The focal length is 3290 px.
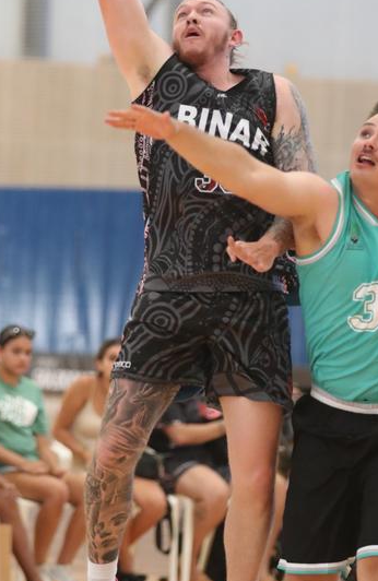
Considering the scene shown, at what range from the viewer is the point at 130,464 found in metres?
10.4

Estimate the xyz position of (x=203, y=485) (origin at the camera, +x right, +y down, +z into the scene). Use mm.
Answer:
(95, 1263, 21315)

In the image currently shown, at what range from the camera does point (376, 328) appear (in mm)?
9246

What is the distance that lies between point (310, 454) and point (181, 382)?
96 cm

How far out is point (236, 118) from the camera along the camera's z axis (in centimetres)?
1020

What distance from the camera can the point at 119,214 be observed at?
32.2 m

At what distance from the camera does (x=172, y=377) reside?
33.7 feet

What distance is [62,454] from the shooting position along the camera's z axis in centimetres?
2164

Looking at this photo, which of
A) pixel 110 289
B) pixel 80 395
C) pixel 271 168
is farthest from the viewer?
pixel 110 289

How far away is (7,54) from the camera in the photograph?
34392mm

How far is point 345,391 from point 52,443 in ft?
40.7

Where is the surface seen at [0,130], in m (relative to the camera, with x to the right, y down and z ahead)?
(-1.97, -1.67, 34.39)

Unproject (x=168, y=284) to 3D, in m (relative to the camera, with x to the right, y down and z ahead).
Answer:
(-0.06, -0.02, 10.15)

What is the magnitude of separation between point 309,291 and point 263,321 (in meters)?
0.70

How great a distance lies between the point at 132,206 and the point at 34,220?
114 cm

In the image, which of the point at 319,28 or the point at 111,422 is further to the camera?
the point at 319,28

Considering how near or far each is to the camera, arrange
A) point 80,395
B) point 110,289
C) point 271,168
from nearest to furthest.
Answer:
point 271,168 < point 80,395 < point 110,289

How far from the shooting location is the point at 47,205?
32553 millimetres

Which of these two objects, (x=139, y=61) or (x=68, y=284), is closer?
(x=139, y=61)

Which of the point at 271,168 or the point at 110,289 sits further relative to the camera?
the point at 110,289

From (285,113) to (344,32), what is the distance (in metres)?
24.4

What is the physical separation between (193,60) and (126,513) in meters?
1.47

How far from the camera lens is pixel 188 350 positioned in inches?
402
